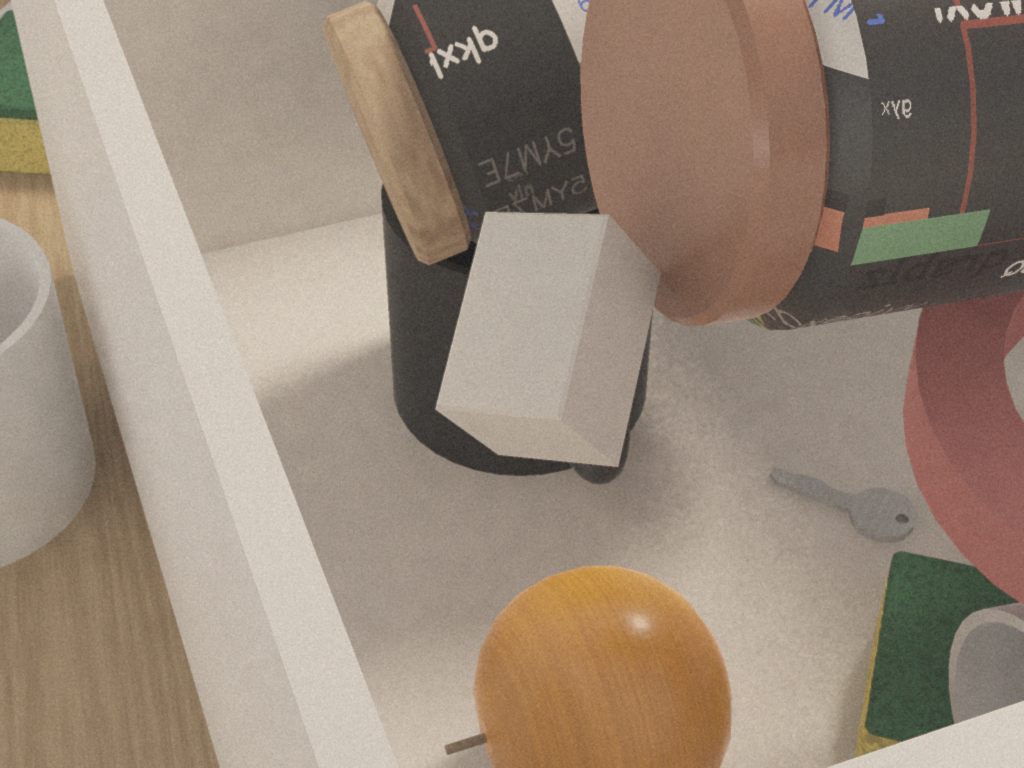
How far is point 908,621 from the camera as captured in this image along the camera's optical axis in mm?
438

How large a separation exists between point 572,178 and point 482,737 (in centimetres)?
14.2

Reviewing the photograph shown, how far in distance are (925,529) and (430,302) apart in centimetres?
16.2

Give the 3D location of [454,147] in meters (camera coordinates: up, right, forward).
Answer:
(0.059, -0.014, 0.422)

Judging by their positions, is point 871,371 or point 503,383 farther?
point 871,371

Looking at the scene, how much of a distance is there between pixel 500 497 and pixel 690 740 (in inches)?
5.42

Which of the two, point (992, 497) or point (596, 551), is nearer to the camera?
point (992, 497)

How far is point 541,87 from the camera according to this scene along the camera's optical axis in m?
0.42

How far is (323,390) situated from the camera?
547 millimetres

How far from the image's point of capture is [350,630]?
476 mm

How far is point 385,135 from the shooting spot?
0.42 m

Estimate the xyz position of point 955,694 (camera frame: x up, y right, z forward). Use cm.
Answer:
(-7.5, 10.7, 40.7)

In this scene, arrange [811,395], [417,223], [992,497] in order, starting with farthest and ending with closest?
[811,395]
[417,223]
[992,497]

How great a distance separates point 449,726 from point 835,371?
0.18 metres

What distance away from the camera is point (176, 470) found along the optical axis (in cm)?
30.7

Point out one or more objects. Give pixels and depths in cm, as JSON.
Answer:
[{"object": "key", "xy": [862, 508], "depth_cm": 50.6}]

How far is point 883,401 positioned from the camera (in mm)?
544

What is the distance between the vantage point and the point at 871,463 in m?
0.52
